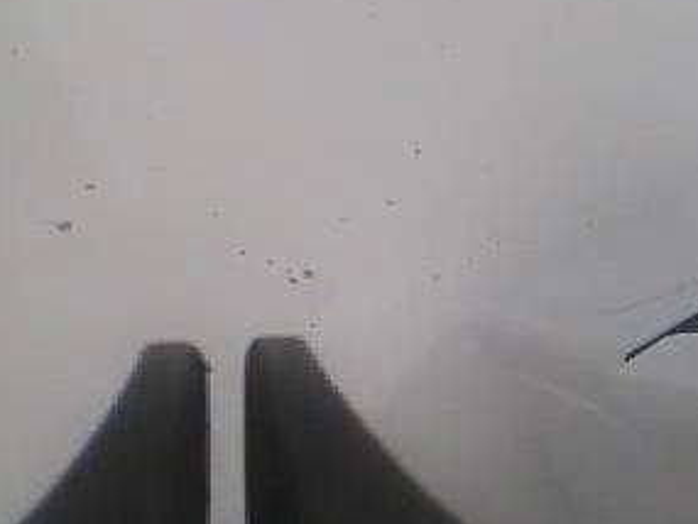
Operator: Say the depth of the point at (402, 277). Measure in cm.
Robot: 63.6 centimeters
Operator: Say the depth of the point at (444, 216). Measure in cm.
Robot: 63.6 centimeters
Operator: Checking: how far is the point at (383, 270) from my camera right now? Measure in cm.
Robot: 63.5 centimeters
